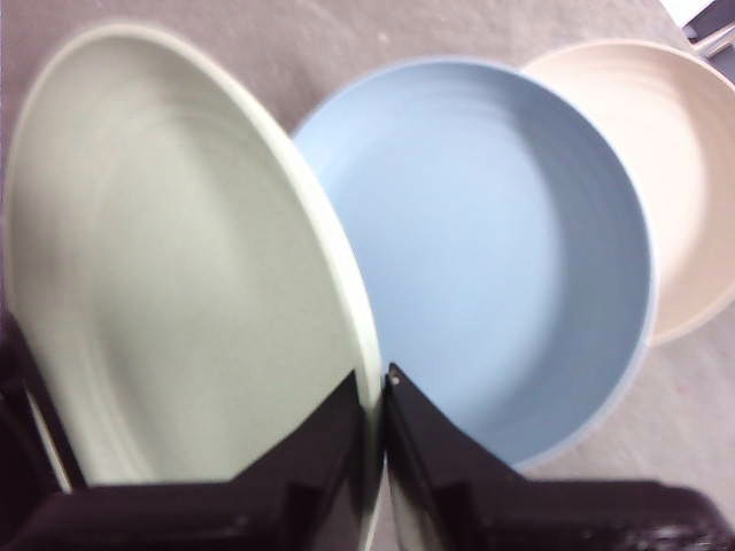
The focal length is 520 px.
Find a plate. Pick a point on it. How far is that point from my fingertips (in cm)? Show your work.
Where the fingertips would meet: pixel (375, 381), depth ≈ 13.3 cm
Plate: pixel (488, 209), depth ≈ 25.0 cm
Forward = object depth - fingertip depth = 25.0 - 13.3 = 11.7 cm
Right of the fingertips ≈ 5.4 cm
Down from the fingertips ≈ -5.9 cm
Total distance = sqrt(forward^2 + right^2 + down^2) = sqrt(11.7^2 + 5.4^2 + (-5.9)^2) = 14.2 cm
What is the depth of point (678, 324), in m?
0.324
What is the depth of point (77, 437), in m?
0.218
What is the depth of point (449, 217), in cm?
25.9
